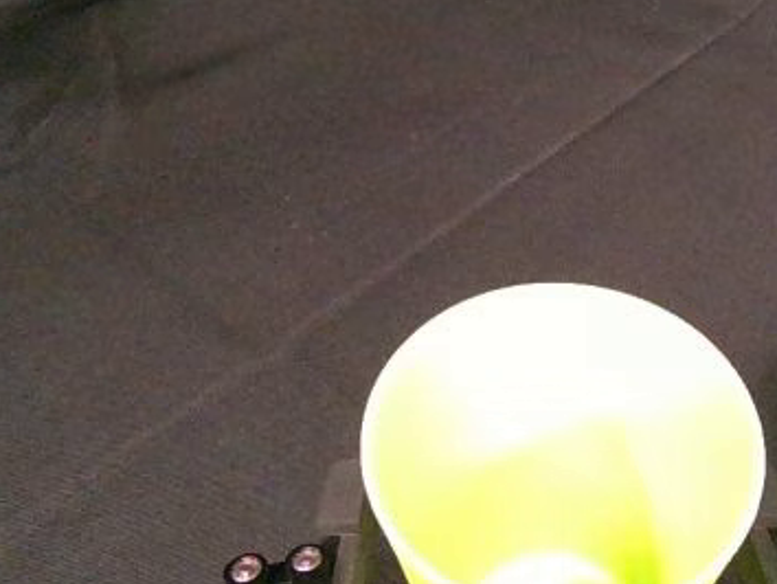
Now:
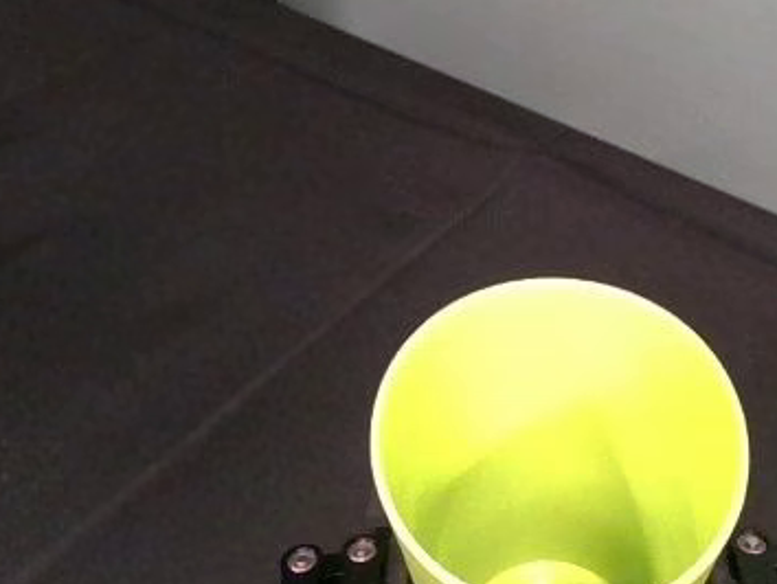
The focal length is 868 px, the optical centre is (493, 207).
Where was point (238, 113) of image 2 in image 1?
out of view
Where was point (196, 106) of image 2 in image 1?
out of view
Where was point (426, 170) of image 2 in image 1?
out of view
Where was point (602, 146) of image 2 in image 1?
out of view
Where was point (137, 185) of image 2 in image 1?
out of view
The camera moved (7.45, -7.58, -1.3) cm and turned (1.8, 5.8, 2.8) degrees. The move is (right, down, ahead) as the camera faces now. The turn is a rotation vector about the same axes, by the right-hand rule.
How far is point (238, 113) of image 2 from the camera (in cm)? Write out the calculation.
Match in image 1: out of view, so can't triangulate
Depth by eye ≈ 48.3 cm
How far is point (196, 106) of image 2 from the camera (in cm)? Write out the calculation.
Match in image 1: out of view, so can't triangulate
Depth by eye ≈ 48.9 cm
